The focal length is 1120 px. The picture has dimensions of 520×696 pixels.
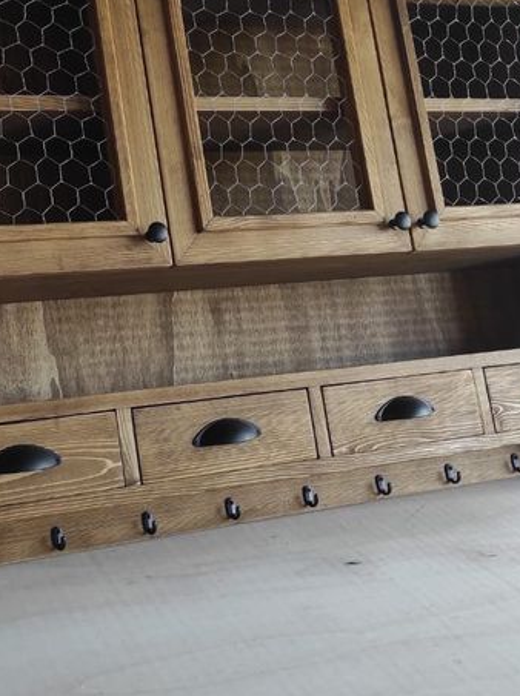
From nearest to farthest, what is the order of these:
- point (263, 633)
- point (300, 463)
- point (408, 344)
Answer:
point (263, 633)
point (300, 463)
point (408, 344)

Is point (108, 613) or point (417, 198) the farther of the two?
point (417, 198)

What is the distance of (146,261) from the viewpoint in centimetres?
138

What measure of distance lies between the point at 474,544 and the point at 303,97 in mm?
644

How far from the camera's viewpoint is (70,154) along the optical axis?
4.65ft

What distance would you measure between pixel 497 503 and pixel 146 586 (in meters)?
0.57

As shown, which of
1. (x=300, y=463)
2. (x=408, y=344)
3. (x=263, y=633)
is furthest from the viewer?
(x=408, y=344)

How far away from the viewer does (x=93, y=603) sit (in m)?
1.31

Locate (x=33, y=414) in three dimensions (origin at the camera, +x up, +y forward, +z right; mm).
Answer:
(-78, 1316, -270)

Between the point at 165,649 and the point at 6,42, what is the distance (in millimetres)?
778

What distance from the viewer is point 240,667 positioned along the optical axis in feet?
3.77

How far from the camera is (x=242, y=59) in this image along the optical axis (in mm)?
1522

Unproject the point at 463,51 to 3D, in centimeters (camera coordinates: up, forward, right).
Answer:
(45, 169, 31)

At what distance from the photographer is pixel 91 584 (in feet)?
4.48

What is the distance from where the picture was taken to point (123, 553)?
58.0 inches

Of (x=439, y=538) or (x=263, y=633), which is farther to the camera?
(x=439, y=538)

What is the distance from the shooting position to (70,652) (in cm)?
118

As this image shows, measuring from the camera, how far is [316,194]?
155cm

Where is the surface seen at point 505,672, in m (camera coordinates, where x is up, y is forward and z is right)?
(-0.32, 1.14, 0.24)

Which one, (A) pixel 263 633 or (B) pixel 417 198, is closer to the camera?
(A) pixel 263 633

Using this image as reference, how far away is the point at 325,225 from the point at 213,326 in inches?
10.2

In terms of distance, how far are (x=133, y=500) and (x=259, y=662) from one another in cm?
28

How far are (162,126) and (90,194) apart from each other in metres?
0.13
